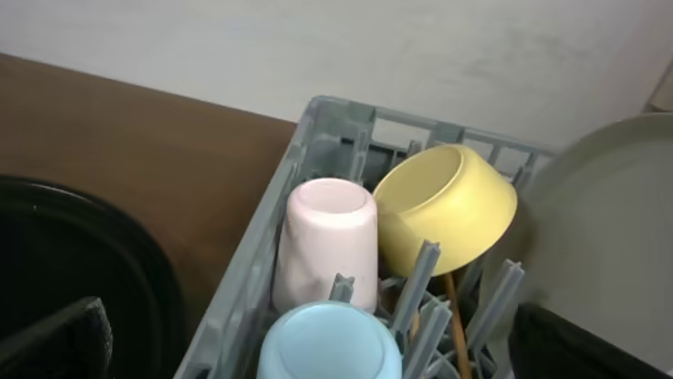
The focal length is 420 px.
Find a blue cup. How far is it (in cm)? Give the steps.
Pixel: (324, 356)
Opposite edges: (261, 350), (398, 350)
Size in pixels = 398 - 261 = 137 px
Real size ~ 5.6 cm
Distance = focal length * real size / size in pixels = 420 * 5.6 / 137 = 17.2 cm
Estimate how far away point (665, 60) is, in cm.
51.1
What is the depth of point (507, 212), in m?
0.298
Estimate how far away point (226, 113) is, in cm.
63.1
